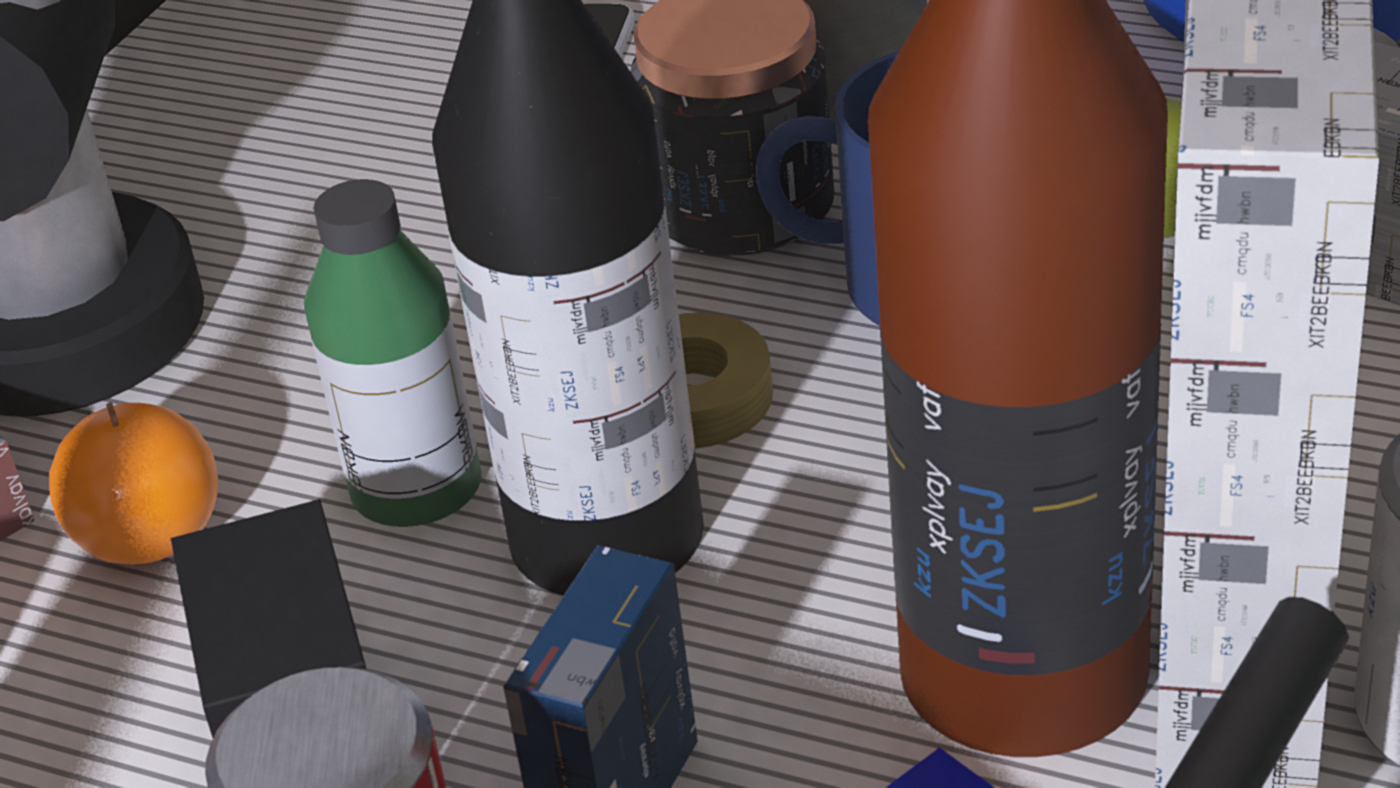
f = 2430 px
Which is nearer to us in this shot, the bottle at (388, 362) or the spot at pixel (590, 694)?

spot at pixel (590, 694)

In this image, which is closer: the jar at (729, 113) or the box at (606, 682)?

box

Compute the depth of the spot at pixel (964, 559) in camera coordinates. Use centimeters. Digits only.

78.0

